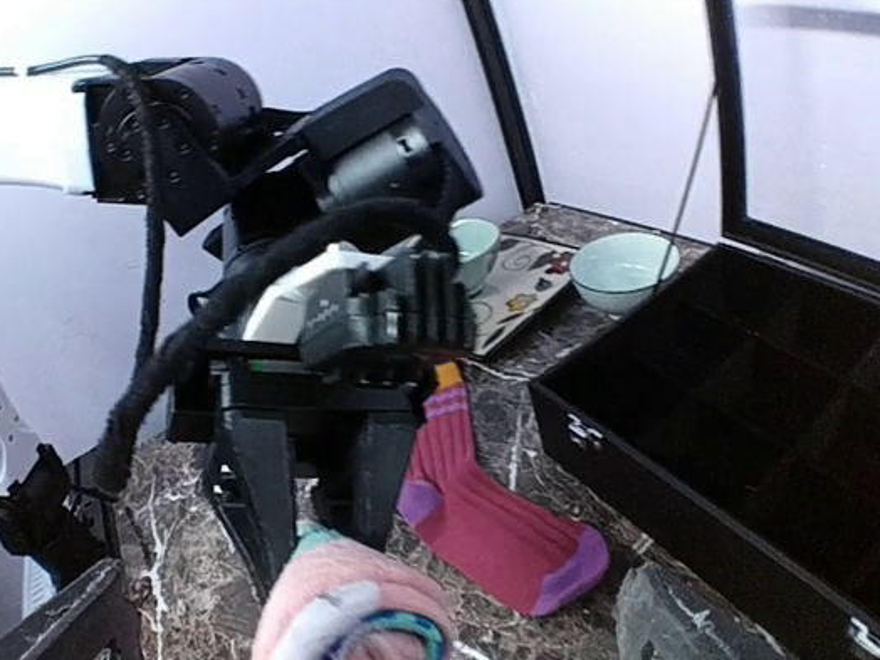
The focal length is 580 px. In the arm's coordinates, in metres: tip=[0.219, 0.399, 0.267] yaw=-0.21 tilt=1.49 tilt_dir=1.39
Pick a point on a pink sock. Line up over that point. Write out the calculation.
Pink sock: at (533, 558)
Spot straight below the gripper: below the picture
Error right in the picture ~ 0.020 m
Error up in the picture ~ 0.170 m
Picture right, in the arm's axes = (cos(yaw), sin(yaw)) = (cos(-0.21), sin(-0.21)) = (0.978, -0.208)
Picture up, in the arm's axes = (-sin(yaw), cos(yaw)) = (0.208, 0.978)
Move = error right * picture right + error up * picture up = 0.020 * (0.978, -0.208) + 0.170 * (0.208, 0.978) = (0.055, 0.162) m
Goal = tip + move = (0.219, 0.399) + (0.055, 0.162) = (0.274, 0.561) m
Length of the move = sqrt(0.055**2 + 0.162**2) = 0.171 m
Lined up to begin with (within 0.02 m)? 0.171 >= 0.02, so no
